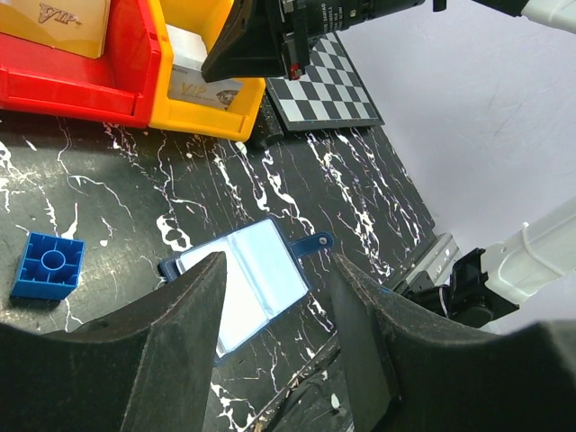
Prompt: Which direction, left or right, would you tug the blue block @ <48, 263> to get it farther from the middle of the image?
Response: Left

Prompt: Pushed sideways the long way to the frame's border, which border does the blue block @ <48, 263> hit, left or right?
Response: Right

